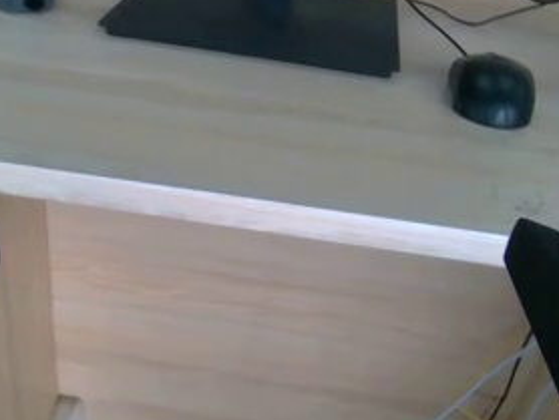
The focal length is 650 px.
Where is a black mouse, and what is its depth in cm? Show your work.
Pixel: (493, 89)
Opposite edges: (449, 91), (533, 91)
Apparent size = 533 - 449 = 84 px
Physical size: about 5.2 cm
Depth = focal length * physical size / apparent size = 650 * 5.2 / 84 = 40.2 cm
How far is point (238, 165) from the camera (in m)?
0.345
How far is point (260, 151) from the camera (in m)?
0.361
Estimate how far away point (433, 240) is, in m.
0.316
